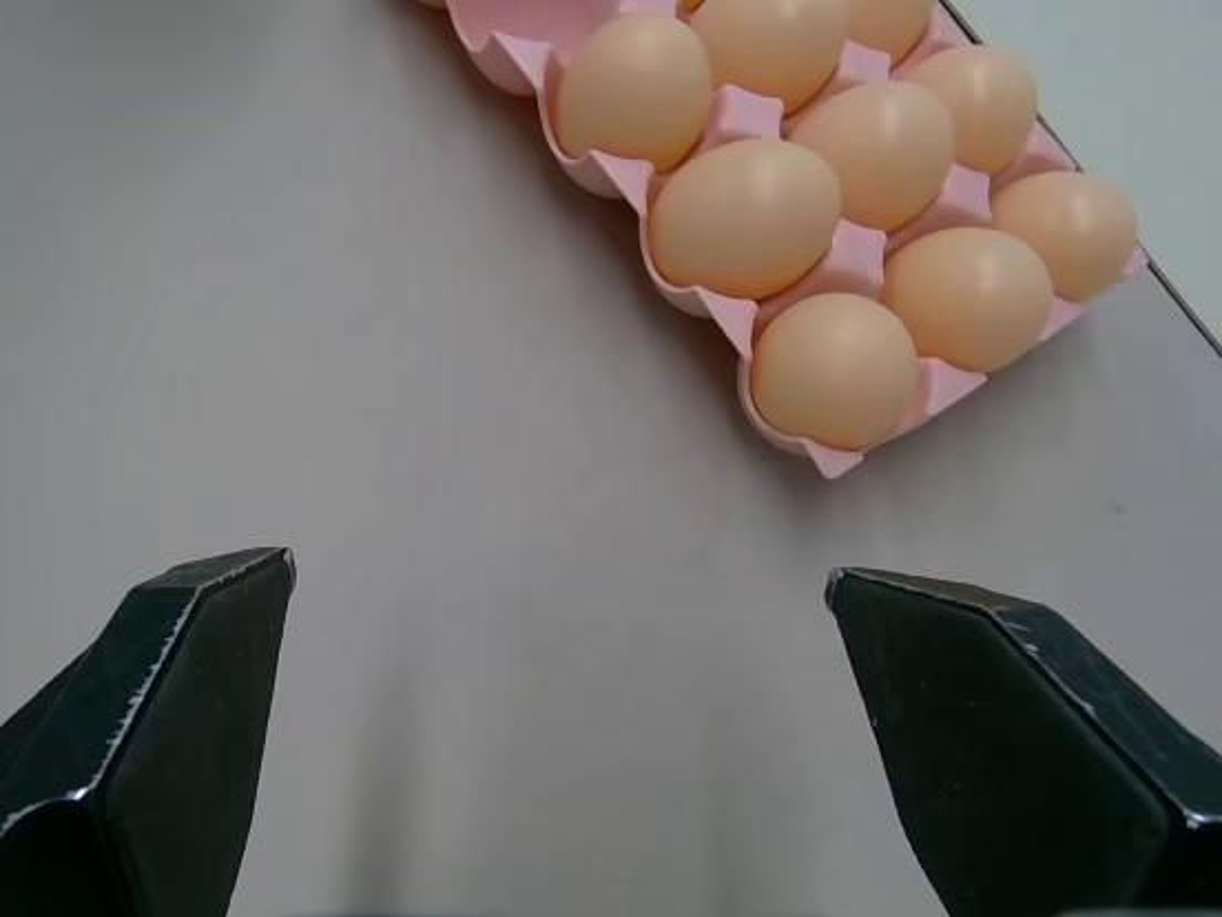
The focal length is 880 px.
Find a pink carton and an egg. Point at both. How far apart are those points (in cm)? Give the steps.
Pink carton: at (521, 38), depth ≈ 25.4 cm
Egg: at (742, 220), depth ≈ 21.1 cm
Gap across the image ≈ 8.7 cm
Depth gap = 25.4 - 21.1 = 4.3 cm
Total distance = √(gap across the image² + depth gap²) = √(8.7² + 4.3²) = 9.7 cm
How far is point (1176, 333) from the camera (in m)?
0.271
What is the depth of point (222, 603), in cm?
7.7
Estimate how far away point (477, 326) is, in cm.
23.4
